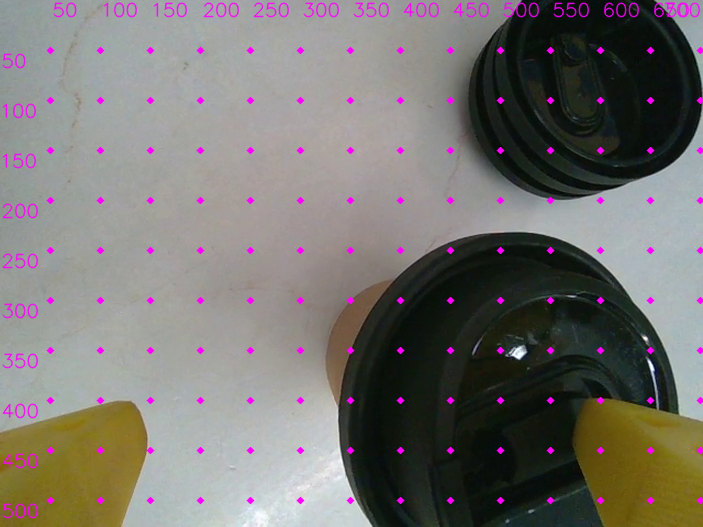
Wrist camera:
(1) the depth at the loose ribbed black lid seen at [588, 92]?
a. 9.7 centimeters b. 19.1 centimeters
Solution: b. 19.1 centimeters
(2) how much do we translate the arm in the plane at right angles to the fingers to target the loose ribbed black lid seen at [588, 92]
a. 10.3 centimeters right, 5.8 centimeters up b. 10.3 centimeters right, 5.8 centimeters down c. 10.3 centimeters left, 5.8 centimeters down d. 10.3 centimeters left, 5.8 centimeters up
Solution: a. 10.3 centimeters right, 5.8 centimeters up
